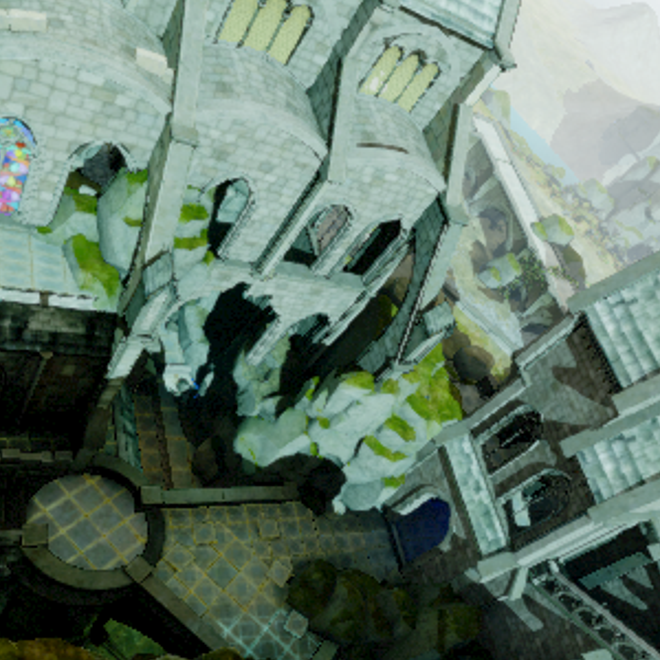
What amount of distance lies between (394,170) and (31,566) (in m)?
21.2

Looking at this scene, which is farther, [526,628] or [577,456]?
[526,628]

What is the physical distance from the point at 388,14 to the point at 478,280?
41.8 metres

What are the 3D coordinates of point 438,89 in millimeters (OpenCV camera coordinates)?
(4670, -9910, 29891)

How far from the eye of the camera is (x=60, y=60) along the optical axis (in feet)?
70.3

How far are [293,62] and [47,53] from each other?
30.5ft

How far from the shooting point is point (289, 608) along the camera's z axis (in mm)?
32297

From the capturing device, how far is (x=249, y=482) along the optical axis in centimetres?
3870

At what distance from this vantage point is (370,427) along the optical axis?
33334 mm

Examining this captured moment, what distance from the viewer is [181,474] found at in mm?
42405

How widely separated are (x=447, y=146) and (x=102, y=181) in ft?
90.3

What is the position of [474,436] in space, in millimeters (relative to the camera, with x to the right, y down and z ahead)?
(7269, 5389, 34207)

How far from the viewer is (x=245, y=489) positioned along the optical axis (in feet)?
112

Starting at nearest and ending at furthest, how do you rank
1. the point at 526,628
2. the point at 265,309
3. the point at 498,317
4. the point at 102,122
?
the point at 102,122 < the point at 526,628 < the point at 265,309 < the point at 498,317

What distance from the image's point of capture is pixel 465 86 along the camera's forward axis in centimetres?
2954

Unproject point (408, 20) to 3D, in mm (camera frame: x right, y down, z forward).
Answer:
(3037, -11355, 26967)

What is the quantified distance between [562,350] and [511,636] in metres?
13.7

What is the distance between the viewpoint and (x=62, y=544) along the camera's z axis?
29.4 m

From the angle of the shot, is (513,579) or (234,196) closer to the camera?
(513,579)

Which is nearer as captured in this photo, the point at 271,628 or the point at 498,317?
the point at 271,628

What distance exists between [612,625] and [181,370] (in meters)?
29.9

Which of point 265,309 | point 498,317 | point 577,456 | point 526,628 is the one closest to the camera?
point 577,456

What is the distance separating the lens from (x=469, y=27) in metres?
27.6
